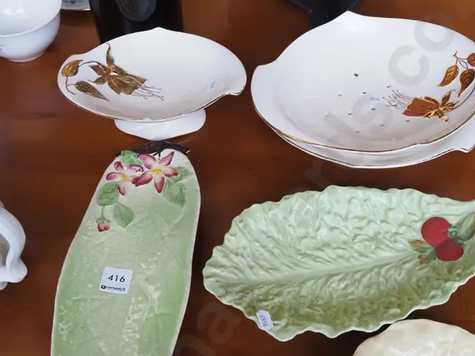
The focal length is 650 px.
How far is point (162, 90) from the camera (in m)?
0.64
